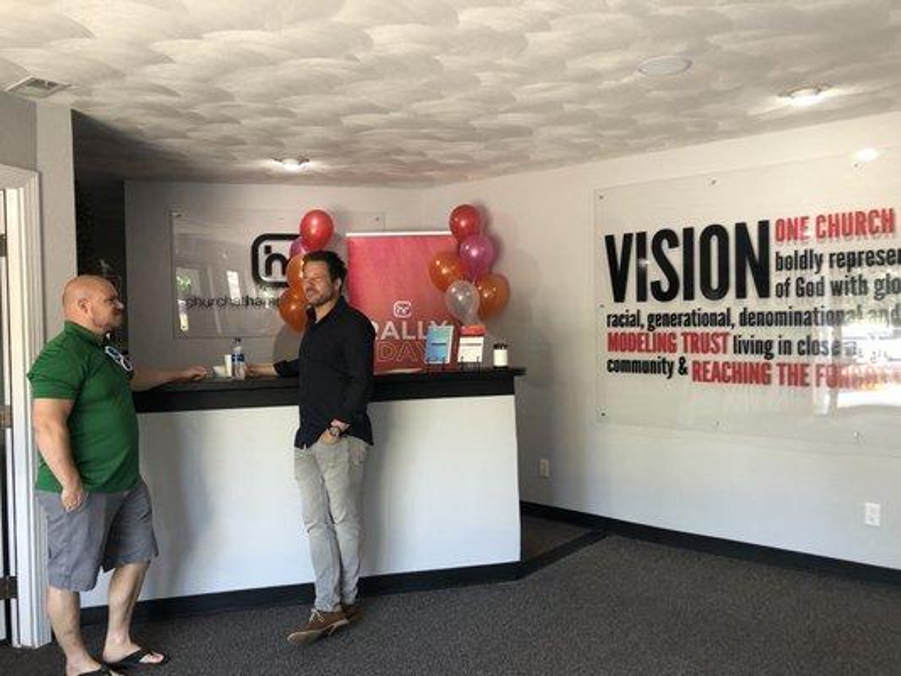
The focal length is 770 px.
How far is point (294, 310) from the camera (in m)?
5.121
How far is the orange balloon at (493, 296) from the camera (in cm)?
501.2
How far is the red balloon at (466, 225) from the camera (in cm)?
515.6
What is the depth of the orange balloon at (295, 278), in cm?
506.2
